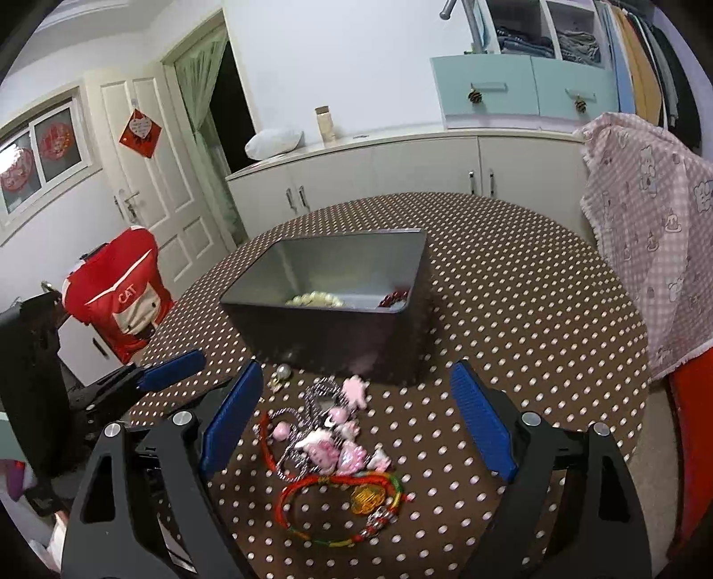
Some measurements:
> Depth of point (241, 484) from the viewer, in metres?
0.132 metres
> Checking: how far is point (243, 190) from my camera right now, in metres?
1.195 metres
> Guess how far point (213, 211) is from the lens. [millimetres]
2095 millimetres
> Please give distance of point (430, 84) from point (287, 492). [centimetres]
145.6 centimetres
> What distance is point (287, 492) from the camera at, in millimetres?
119 millimetres
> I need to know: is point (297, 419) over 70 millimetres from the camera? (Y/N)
Y
